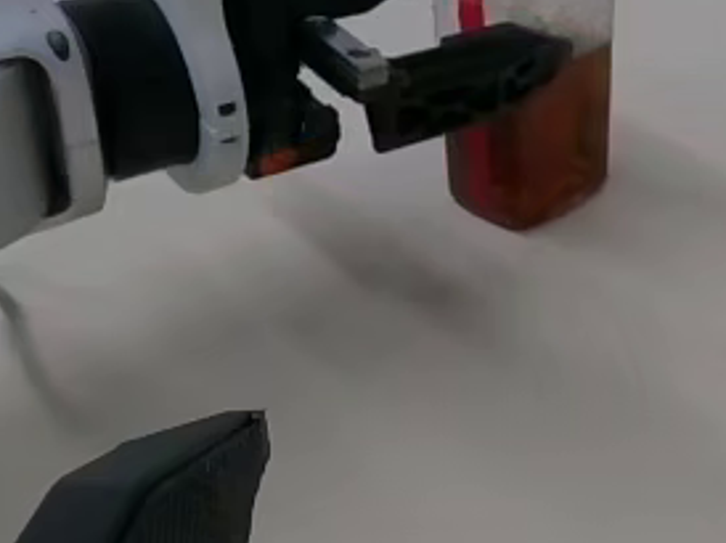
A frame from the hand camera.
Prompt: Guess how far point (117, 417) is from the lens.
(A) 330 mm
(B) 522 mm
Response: (A) 330 mm

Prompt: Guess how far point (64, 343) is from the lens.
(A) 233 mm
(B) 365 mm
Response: (B) 365 mm

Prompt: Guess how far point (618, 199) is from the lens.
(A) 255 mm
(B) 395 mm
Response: (B) 395 mm

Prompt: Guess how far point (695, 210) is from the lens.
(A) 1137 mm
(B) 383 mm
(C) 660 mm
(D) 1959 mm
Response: (B) 383 mm

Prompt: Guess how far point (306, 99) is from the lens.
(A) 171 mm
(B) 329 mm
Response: (B) 329 mm

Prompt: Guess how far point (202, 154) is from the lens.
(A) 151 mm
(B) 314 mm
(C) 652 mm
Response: (B) 314 mm

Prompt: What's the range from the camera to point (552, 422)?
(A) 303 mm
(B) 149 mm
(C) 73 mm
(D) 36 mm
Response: (A) 303 mm

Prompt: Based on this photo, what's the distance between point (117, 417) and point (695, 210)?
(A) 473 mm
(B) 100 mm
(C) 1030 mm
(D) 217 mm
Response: (D) 217 mm

